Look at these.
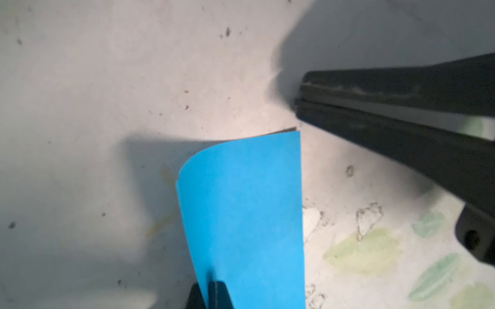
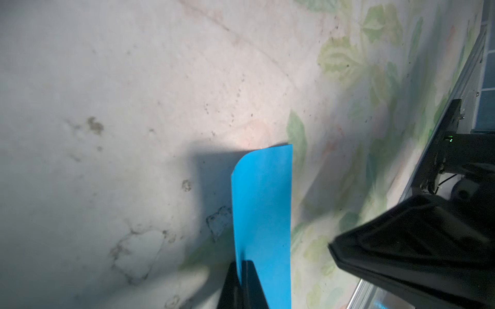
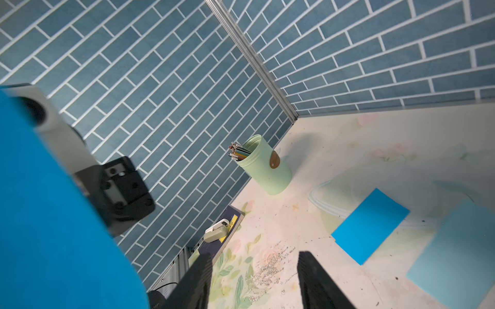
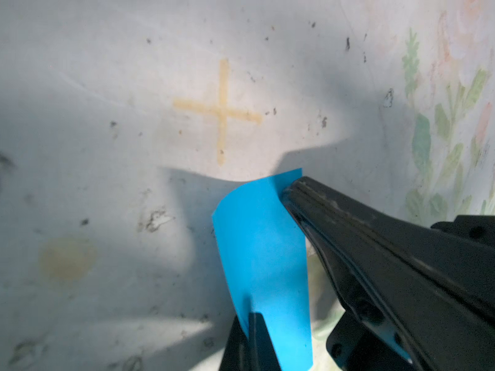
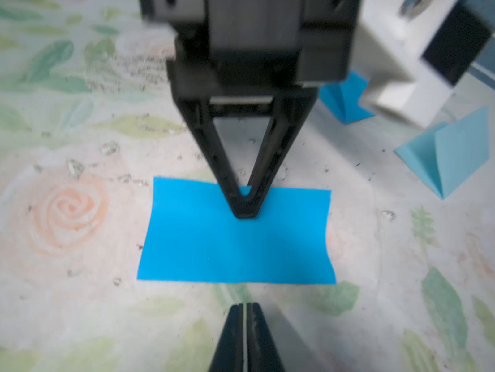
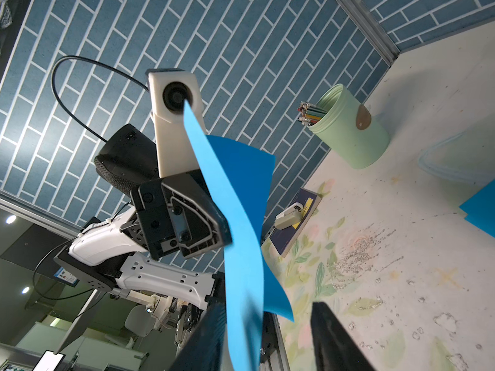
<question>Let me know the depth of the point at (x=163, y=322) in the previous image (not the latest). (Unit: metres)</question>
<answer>In camera coordinates, the point at (x=163, y=322) in the previous image (not the latest) has a depth of 0.102 meters.</answer>
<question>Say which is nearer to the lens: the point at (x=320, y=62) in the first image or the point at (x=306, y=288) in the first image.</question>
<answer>Comparing how far the point at (x=320, y=62) in the first image and the point at (x=306, y=288) in the first image are from the camera, the nearer is the point at (x=320, y=62) in the first image.</answer>
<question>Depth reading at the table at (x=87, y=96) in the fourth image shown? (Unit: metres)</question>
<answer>The table at (x=87, y=96) in the fourth image shown is at a depth of 0.056 meters.</answer>
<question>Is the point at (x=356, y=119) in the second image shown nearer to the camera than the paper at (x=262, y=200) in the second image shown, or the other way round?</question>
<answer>Weighing the paper at (x=262, y=200) in the second image shown against the point at (x=356, y=119) in the second image shown for camera distance, the nearer is the paper at (x=262, y=200) in the second image shown.</answer>
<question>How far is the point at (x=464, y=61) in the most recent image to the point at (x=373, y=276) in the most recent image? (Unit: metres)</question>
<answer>Between the point at (x=464, y=61) in the most recent image and the point at (x=373, y=276) in the most recent image, the distance is 0.431 meters.</answer>
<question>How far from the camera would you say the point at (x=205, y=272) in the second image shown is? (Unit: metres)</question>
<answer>The point at (x=205, y=272) in the second image shown sits 0.084 meters from the camera.</answer>
